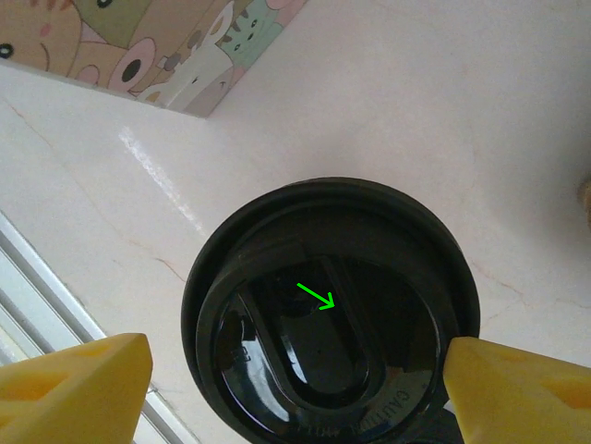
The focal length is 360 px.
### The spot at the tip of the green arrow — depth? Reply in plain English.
Depth: 9 centimeters.

